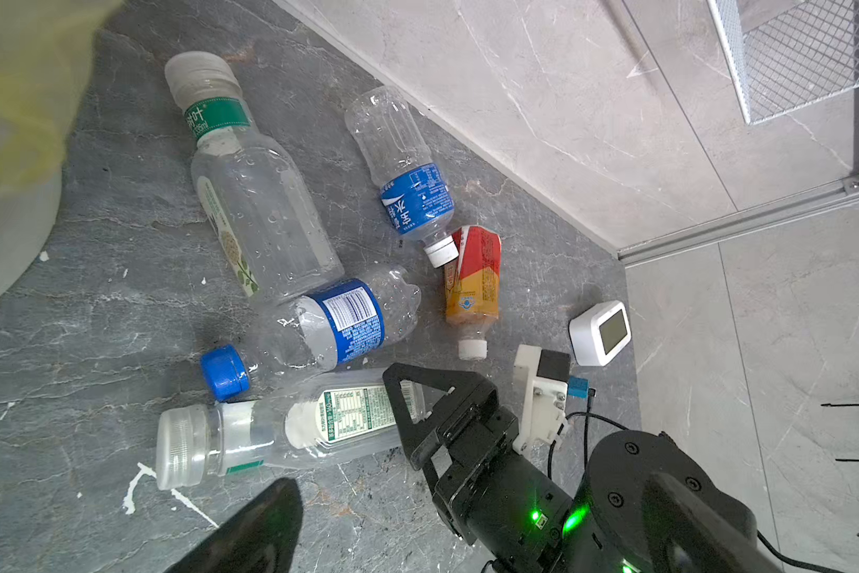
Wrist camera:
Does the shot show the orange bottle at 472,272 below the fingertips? no
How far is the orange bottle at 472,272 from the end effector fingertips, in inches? 11.3
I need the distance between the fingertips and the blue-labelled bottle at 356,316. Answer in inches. 7.6
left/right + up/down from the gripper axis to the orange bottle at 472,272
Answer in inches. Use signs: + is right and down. 0.1, 2.2
